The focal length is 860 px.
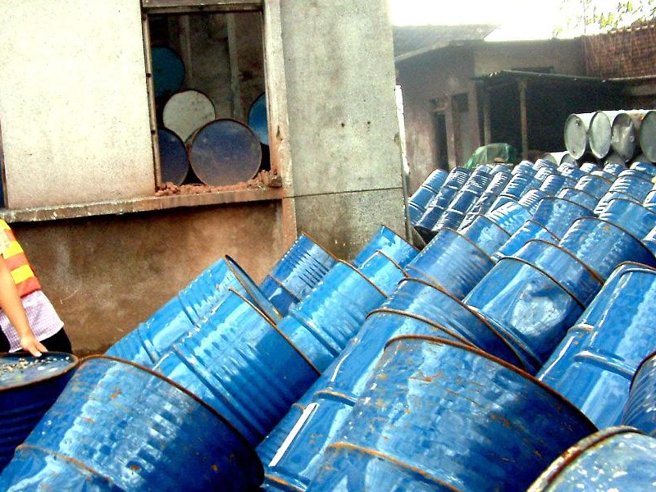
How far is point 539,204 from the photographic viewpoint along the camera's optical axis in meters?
5.61

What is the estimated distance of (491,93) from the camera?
1670cm

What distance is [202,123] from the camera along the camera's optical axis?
724cm

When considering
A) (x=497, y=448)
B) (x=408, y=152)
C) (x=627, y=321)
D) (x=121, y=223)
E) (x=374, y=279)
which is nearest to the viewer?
(x=497, y=448)

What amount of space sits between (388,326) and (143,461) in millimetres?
733

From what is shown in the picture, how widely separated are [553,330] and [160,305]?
3506mm

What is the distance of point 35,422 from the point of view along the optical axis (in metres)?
2.54

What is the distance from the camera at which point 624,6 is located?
15547mm

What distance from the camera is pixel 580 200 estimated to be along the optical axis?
6274 mm

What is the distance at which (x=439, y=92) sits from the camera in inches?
703

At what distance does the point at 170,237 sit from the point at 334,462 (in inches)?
170

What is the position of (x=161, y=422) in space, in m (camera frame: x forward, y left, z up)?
(1.98, 0.39, -0.41)

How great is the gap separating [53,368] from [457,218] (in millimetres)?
6041

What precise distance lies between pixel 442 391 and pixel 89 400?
0.90 meters

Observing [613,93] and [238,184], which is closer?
[238,184]

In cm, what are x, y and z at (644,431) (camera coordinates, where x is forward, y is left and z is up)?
(188, -69, -41)

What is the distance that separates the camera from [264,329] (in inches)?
104

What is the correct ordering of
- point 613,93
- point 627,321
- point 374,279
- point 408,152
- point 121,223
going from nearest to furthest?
1. point 627,321
2. point 374,279
3. point 121,223
4. point 613,93
5. point 408,152

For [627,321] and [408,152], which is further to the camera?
[408,152]

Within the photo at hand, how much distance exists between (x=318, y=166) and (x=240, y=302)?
3.33 metres

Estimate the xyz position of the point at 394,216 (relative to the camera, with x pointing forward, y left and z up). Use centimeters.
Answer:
(607, -47, 21)

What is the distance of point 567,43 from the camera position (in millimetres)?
18223

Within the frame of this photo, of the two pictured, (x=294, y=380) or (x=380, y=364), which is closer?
(x=380, y=364)
